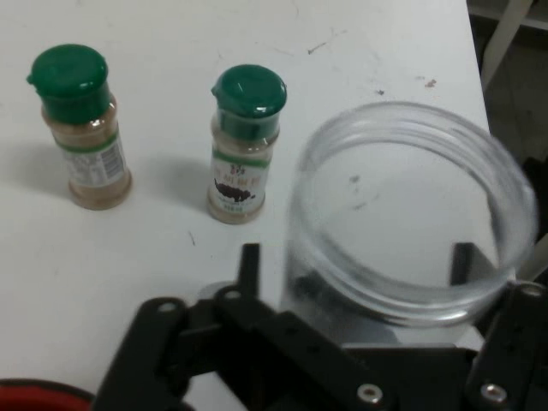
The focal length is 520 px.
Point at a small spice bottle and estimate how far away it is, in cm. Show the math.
Position in the image: (69, 73)
Opposite edges: (54, 138), (115, 114)
Span in the image = √((115 − 54)² + (138 − 114)²) = 66 px
Real span ≈ 3.4 cm
Distance from the camera = focal length × real span / span in the image = 520 × 3.4 / 66 = 26.8 cm
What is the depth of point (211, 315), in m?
0.140
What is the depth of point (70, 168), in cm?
30.1
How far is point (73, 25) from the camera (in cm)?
42.8
